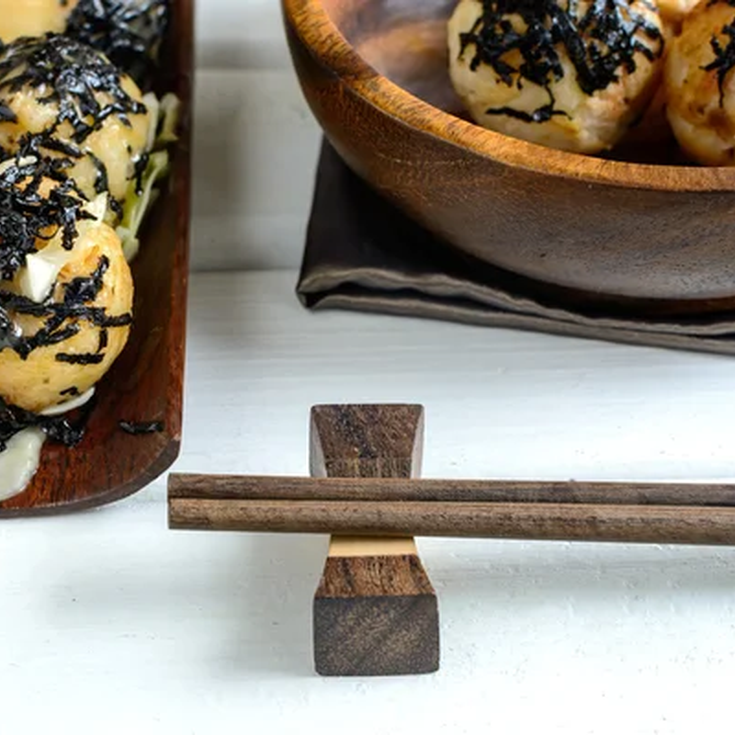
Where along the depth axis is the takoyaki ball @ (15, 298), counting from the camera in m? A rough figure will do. 0.35 m.
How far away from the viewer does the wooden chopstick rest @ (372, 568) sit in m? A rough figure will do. 0.33 m.
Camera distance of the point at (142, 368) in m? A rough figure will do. 0.37 m.
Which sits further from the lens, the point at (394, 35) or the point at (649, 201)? The point at (394, 35).
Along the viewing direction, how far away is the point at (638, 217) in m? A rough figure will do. 0.34 m.
